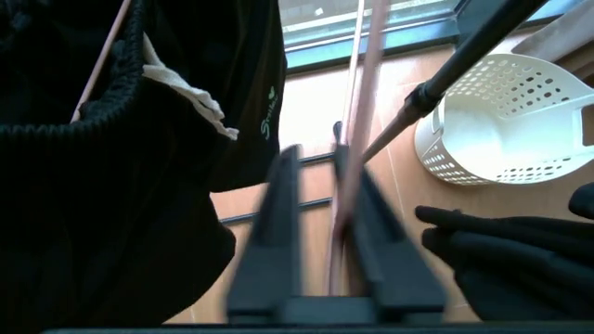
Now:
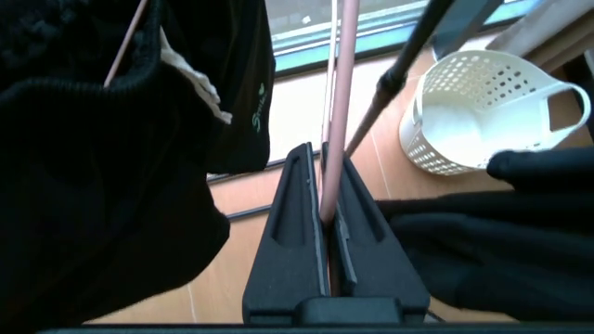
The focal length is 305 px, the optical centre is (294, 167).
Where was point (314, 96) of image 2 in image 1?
[329, 95]
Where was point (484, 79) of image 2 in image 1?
[511, 85]
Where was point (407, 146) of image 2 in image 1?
[423, 153]
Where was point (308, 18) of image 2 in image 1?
[321, 9]
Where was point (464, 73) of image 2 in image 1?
[489, 78]
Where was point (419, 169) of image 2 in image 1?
[433, 177]
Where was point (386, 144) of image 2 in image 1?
[399, 148]
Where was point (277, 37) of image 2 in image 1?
[289, 29]
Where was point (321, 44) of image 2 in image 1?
[336, 41]
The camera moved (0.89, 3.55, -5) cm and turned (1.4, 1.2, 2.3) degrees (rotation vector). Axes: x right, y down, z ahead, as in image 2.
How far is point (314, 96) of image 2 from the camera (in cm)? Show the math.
Match in image 1: (329, 95)
Lens distortion: small
Corrected for the turn = (329, 95) rotated by (-1.4, -1.2, -2.3) degrees = (320, 102)
Parallax in x = 320 - 314 = 6 px, too small to triangulate
Depth ~ 126.8 cm
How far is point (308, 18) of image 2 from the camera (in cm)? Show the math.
Match in image 1: (321, 9)
Lens distortion: small
Corrected for the turn = (321, 9) rotated by (-1.4, -1.2, -2.3) degrees = (308, 18)
Parallax in x = 308 - 308 = 0 px, too small to triangulate
Depth ~ 112.7 cm
